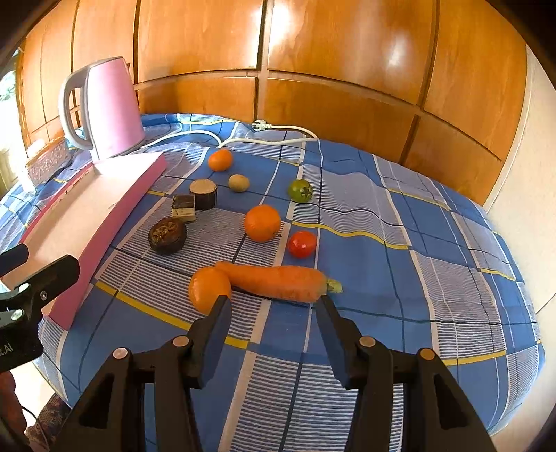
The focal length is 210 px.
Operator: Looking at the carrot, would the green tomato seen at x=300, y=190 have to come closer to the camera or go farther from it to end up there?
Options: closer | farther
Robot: closer
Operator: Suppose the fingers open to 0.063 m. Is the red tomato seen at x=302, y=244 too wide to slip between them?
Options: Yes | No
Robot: No
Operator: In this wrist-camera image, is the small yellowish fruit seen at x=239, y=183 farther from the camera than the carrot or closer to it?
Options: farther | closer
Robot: farther
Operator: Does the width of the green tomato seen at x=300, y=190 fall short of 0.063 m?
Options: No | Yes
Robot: Yes
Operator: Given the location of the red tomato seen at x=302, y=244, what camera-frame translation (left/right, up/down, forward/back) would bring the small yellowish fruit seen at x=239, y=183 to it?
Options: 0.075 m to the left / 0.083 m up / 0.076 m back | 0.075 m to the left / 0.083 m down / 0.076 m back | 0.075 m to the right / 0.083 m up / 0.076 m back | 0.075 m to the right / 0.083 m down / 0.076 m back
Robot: 0.075 m to the right / 0.083 m down / 0.076 m back
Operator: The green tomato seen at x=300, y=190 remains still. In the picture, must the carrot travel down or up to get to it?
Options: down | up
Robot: up
